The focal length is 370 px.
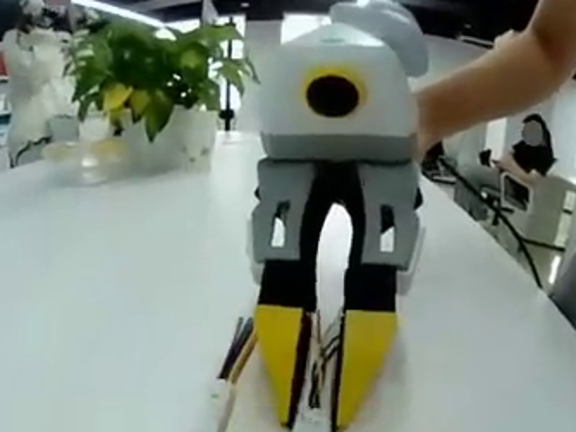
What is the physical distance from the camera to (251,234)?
0.565ft

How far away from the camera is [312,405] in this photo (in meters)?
0.136

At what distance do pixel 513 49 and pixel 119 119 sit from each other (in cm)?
61.6

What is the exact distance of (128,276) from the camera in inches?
9.87

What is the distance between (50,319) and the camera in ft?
0.617

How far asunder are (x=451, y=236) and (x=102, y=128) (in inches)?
24.84

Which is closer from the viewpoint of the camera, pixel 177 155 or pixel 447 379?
pixel 447 379

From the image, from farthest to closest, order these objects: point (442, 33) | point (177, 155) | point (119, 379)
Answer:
point (442, 33) > point (177, 155) > point (119, 379)

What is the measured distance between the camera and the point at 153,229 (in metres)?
0.351

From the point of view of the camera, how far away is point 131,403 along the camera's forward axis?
0.133m

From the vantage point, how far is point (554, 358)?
17.1 centimetres

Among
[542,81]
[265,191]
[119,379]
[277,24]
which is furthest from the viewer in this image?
[277,24]

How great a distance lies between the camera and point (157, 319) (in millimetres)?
199

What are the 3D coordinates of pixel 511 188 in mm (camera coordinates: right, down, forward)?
(1855, -308, 2642)

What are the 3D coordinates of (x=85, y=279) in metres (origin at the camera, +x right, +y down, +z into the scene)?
(-0.154, 0.042, 0.242)

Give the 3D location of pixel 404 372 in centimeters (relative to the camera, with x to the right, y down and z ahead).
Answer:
(5.9, 7.7, 16.4)

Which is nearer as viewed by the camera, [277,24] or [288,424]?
[288,424]

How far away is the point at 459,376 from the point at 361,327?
7.3cm

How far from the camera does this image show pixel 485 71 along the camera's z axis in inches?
11.13

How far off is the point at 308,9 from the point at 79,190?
5410mm

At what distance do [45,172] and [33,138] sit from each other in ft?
1.974

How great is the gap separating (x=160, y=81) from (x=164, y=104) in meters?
0.045

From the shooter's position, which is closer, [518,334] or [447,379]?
[447,379]
